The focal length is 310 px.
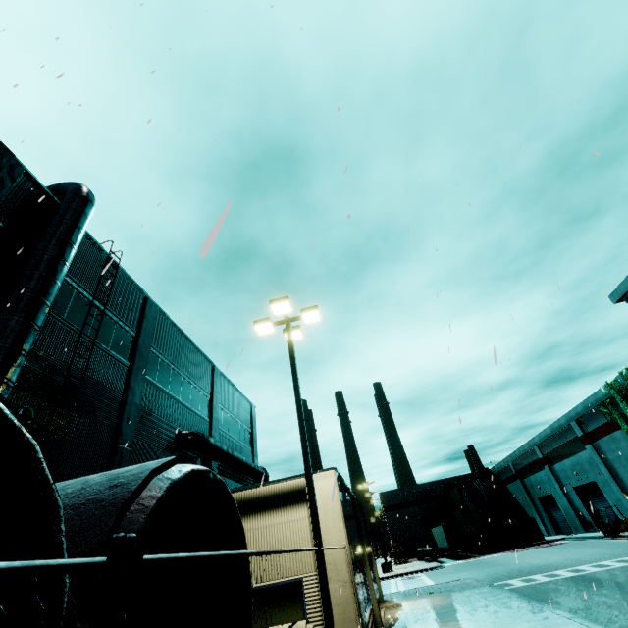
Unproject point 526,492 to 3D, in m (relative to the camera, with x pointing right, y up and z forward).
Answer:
(33.02, -27.69, 48.81)

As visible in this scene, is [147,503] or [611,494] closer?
[147,503]

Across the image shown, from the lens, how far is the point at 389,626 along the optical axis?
14211 millimetres

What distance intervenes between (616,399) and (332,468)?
3186cm

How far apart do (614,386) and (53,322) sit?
131 ft

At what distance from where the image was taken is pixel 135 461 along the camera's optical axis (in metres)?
13.0

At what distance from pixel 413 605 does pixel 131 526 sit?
21.5 m

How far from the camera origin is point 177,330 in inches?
749

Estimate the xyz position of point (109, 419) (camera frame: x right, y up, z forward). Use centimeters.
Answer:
(-793, -409, 1216)

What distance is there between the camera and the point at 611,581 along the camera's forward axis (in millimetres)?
14602

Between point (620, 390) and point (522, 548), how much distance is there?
24.2 metres

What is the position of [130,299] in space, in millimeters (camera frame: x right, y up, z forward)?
(-8945, 692, 15266)

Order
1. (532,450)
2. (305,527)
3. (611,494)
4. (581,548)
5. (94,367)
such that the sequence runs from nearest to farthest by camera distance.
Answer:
(305,527) < (94,367) < (581,548) < (611,494) < (532,450)

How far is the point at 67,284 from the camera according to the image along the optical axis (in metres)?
11.9

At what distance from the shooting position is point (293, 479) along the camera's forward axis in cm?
1018

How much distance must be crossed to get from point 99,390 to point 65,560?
13355 millimetres

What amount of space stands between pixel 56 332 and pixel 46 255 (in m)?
2.81

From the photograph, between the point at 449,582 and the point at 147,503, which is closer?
the point at 147,503

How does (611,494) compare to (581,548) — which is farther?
(611,494)

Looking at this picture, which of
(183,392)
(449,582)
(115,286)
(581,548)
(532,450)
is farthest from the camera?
(532,450)

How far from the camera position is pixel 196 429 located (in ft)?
60.8

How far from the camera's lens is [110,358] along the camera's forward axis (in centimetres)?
1301

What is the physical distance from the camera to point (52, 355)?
10422mm
